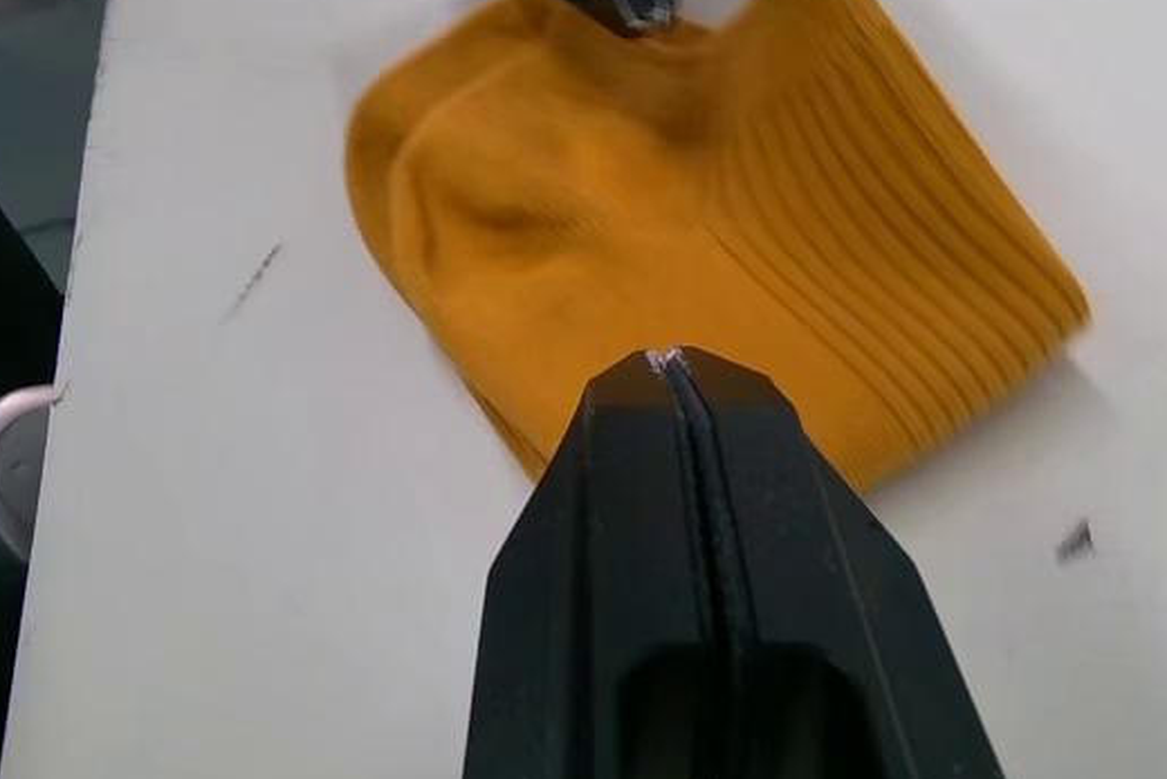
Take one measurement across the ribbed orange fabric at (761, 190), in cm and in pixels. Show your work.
Real size ≈ 8.7 cm
Endpoints: (470, 384), (930, 79)
Apparent size = √((930 − 470)² + (384 − 79)²) = 552 px
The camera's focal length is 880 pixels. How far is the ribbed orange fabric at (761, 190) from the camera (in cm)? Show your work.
Depth = focal length × real size ÷ apparent size = 880 × 8.7 ÷ 552 = 13.9 cm
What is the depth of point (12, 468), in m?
0.230
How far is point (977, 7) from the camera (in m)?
0.182
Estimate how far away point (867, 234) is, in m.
0.136
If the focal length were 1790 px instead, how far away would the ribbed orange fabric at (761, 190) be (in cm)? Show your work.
Depth = focal length × real size ÷ apparent size = 1790 × 8.7 ÷ 552 = 28.2 cm
